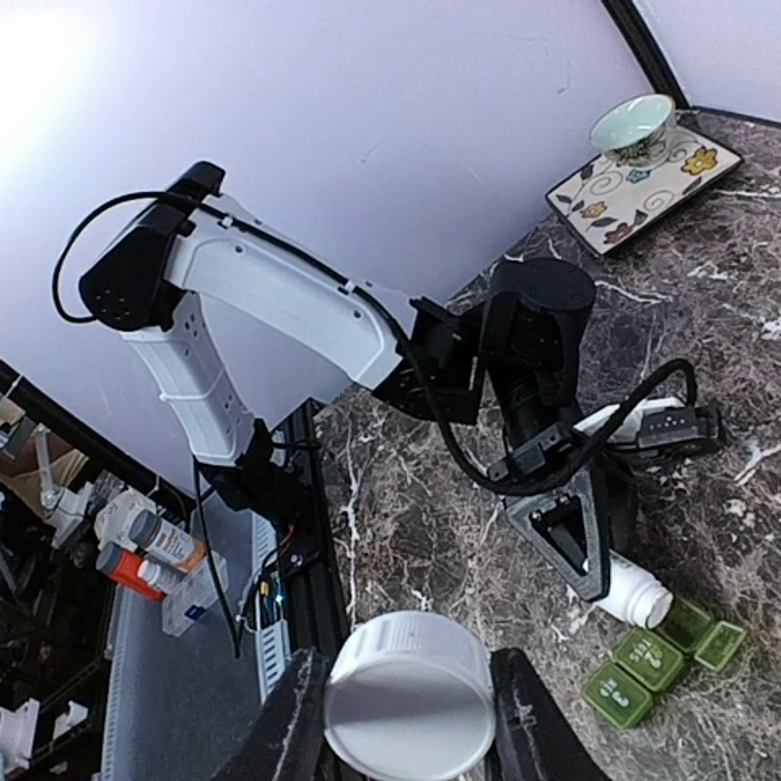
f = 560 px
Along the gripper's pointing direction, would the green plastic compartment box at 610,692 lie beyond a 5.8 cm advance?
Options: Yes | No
Yes

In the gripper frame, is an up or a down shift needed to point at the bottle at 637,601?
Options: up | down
down

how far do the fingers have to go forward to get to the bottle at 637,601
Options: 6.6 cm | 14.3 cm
14.3 cm

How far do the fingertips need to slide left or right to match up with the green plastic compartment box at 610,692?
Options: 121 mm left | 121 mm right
121 mm right

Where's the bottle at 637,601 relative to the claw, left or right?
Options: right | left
right

